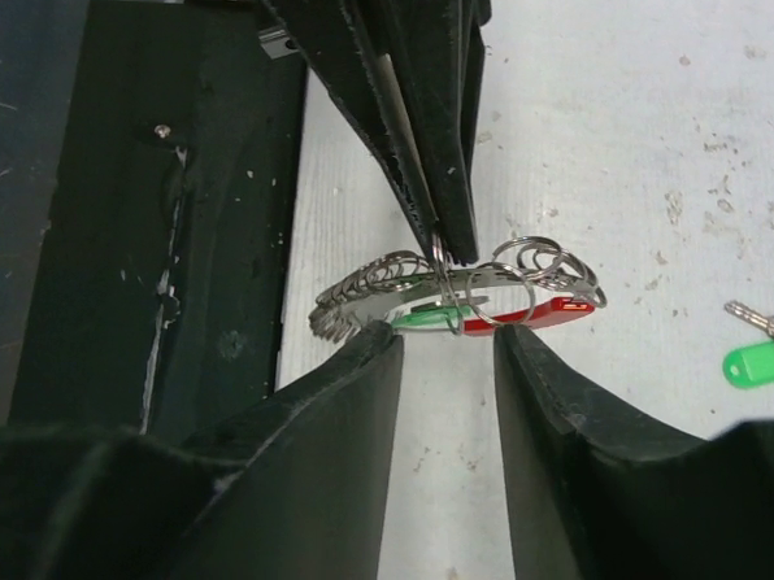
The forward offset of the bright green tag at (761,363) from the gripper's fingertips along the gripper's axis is 3.2 inches.
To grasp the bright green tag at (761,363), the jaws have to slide right.
